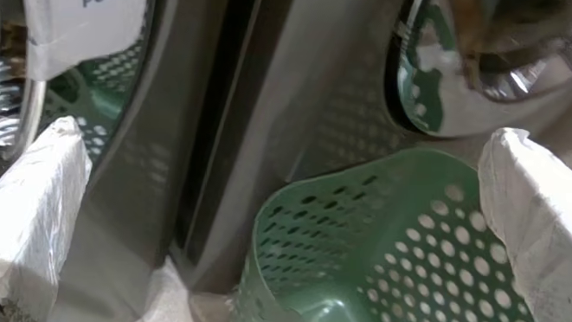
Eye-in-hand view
Query: Distance of pixel <336, 185> from the lens (inches)?
Result: approximately 23.1 inches
Query: how far is it pixel <336, 185> to pixel <321, 177>
Answer in inches.
Result: approximately 1.0 inches
Query: How far back from the lens is pixel <376, 194> (inches)?
Result: approximately 25.7 inches
Query: Please compute the straight-line distance between pixel <376, 194> and pixel <391, 279>. Answer in inches.
Result: approximately 5.1 inches
Query: What is the depth value of pixel <321, 177> (inches)?
Result: approximately 22.5 inches
Query: i need the depth for pixel <391, 279>
Answer in inches.
Result: approximately 28.2 inches
Query: How far is pixel <348, 174> from me, looking through this camera (inches)?
Result: approximately 23.0 inches
